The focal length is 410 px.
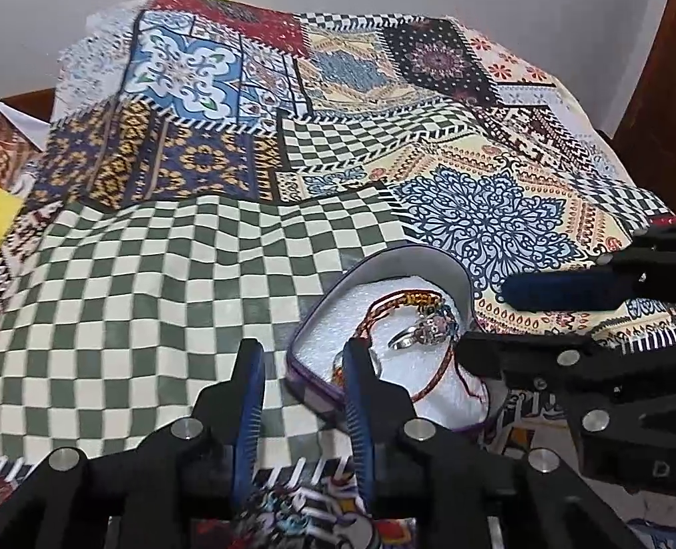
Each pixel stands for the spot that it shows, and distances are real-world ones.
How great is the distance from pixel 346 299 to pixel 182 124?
26.2 cm

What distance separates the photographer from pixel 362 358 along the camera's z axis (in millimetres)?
115

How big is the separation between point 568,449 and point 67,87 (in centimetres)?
53.8

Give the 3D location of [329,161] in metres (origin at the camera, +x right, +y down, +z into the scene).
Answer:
(-0.007, -0.102, 0.362)

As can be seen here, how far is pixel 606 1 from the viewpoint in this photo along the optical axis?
48.92 inches

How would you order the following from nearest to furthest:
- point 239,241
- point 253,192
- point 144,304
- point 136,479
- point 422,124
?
point 136,479
point 144,304
point 239,241
point 253,192
point 422,124

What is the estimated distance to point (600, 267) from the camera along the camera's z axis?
0.499ft

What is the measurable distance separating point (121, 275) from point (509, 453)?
218 mm

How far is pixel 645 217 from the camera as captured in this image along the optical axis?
30.8 cm

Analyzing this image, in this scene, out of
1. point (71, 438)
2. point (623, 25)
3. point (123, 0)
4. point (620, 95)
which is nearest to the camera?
point (71, 438)

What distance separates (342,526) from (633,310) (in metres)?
0.207

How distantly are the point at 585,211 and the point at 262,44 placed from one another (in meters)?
0.454

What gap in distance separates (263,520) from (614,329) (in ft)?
0.668

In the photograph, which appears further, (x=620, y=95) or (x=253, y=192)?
(x=620, y=95)

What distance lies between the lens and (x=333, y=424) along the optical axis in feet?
0.608

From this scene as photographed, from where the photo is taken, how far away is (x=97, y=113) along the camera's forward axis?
1.087ft

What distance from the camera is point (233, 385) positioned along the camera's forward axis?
0.330 feet

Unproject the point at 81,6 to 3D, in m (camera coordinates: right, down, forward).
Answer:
(-0.779, -0.822, 0.879)

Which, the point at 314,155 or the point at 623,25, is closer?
the point at 314,155

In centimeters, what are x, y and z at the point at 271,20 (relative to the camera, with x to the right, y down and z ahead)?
(-10.3, -41.4, 57.2)

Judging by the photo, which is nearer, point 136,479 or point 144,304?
point 136,479

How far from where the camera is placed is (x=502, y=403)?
0.532 ft

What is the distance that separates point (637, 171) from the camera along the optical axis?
5.243 ft
